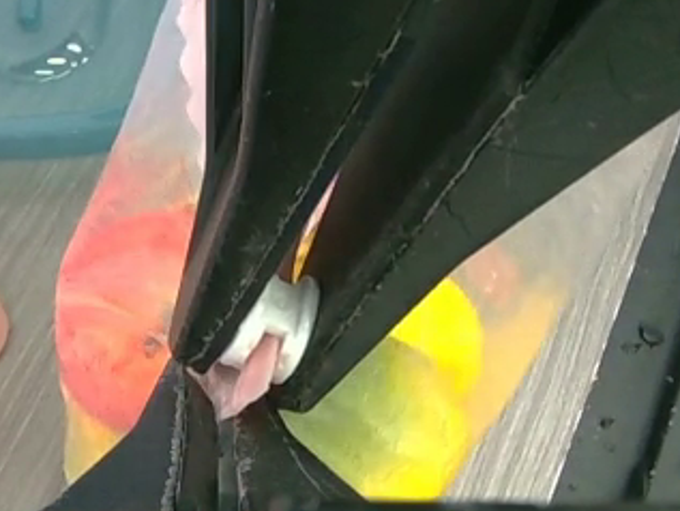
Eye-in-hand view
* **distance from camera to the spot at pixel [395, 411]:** 23.3 cm
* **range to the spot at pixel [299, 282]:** 11.6 cm
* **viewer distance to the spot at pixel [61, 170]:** 49.3 cm
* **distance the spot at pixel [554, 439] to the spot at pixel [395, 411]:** 24.7 cm
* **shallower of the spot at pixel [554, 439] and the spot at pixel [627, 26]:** The spot at pixel [627, 26]
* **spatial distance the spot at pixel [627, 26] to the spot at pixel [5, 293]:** 43.8 cm
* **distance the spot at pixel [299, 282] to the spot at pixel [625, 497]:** 38.7 cm
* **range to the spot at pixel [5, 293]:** 45.7 cm
